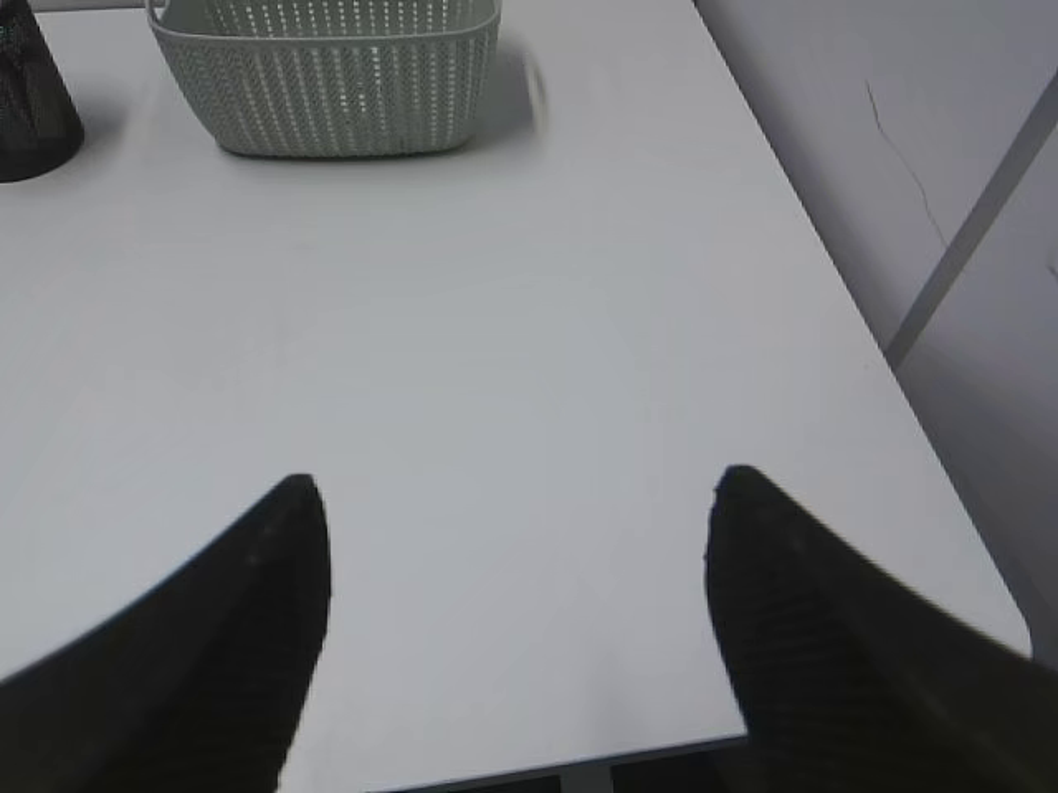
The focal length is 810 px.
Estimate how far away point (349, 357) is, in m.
0.412
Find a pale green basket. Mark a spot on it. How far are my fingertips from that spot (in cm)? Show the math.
Where the fingertips would meet: pixel (524, 537), depth ≈ 12.1 cm
Pale green basket: pixel (285, 78), depth ≈ 45.2 cm
Forward = object depth - fingertip depth = 45.2 - 12.1 = 33.1 cm
Right of the fingertips ≈ -13.5 cm
Down from the fingertips ≈ -18.5 cm
Distance = √(forward² + right² + down²) = √(33.1² + (-13.5)² + (-18.5)²) = 40.3 cm
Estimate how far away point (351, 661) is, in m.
0.321
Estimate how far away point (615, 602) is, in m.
0.340
